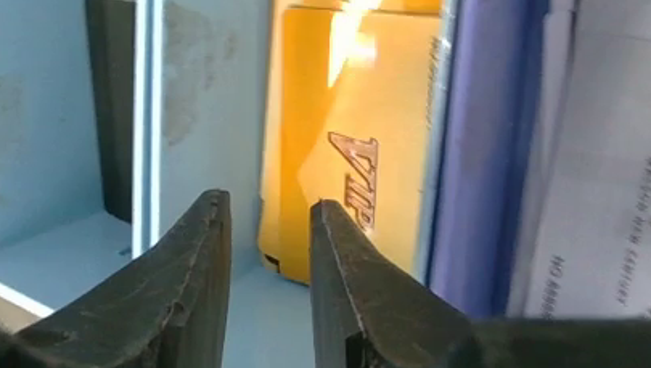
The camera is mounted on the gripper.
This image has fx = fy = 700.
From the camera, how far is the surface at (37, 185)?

Approximately 23.3 cm

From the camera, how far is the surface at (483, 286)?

Approximately 18.4 cm

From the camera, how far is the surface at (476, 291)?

Approximately 17.8 cm

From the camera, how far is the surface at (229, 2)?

Approximately 18.6 cm

